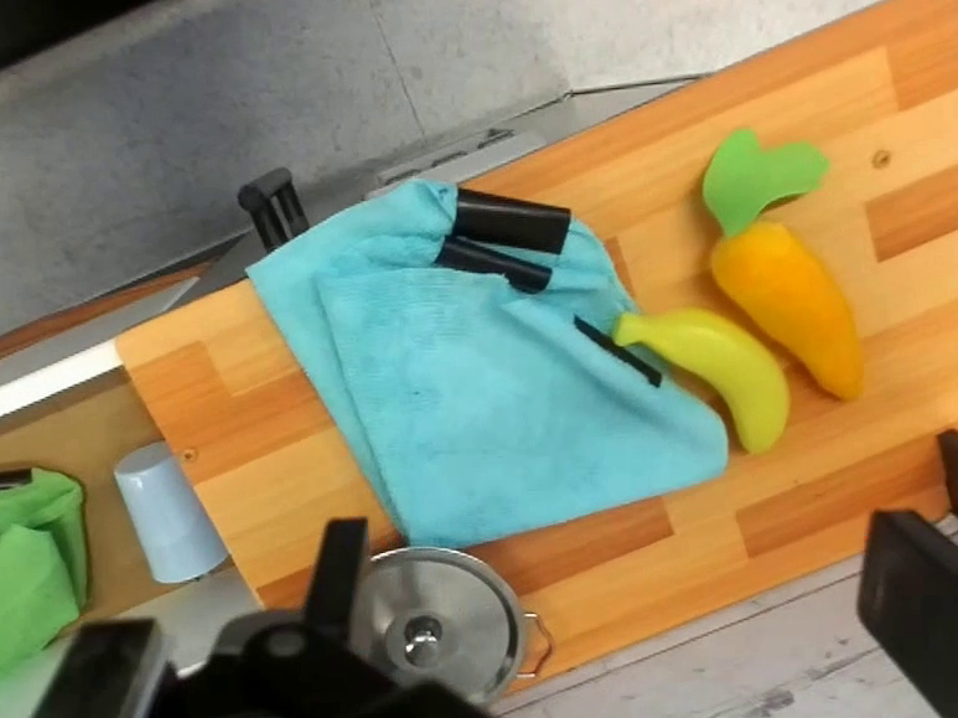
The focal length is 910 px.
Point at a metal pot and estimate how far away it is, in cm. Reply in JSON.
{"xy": [443, 618], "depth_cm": 41.1}
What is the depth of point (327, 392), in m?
0.389
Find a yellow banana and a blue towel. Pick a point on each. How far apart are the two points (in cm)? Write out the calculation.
Yellow banana: pixel (700, 342), depth ~ 37.5 cm
Blue towel: pixel (513, 432), depth ~ 39.4 cm
Gap in the image plane ~ 8.5 cm
Depth gap = 39.4 - 37.5 = 1.9 cm
Straight-line distance = sqrt(gap in the image plane**2 + depth gap**2) = sqrt(8.5**2 + 1.9**2) = 8.7 cm
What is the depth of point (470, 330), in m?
0.373
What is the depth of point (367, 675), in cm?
10.7
